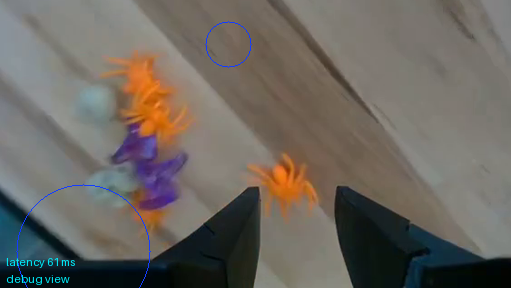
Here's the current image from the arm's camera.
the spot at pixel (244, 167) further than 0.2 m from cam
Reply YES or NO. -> NO
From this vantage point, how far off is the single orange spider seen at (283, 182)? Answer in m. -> roughly 0.131 m
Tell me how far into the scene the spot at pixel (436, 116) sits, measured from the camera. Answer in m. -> roughly 0.098 m
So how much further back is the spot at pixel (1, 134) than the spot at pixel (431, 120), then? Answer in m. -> roughly 0.083 m
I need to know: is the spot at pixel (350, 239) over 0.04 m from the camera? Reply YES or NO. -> YES
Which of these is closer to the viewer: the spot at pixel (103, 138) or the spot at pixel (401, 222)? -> the spot at pixel (401, 222)
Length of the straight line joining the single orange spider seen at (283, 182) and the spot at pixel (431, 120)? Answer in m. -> roughly 0.064 m
